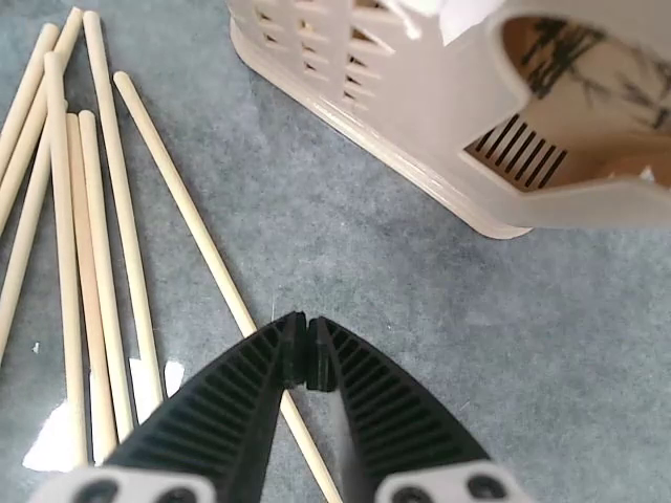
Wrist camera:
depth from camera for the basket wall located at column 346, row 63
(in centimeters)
It's 12.6 cm away.
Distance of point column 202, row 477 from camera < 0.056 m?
nope
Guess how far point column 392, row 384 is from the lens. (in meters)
Point column 392, row 384 sits about 0.103 m away.
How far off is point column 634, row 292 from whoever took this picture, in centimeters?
Looks like 19.5 cm.
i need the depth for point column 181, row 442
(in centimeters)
It's about 8.4 cm away.
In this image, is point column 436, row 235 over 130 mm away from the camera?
yep
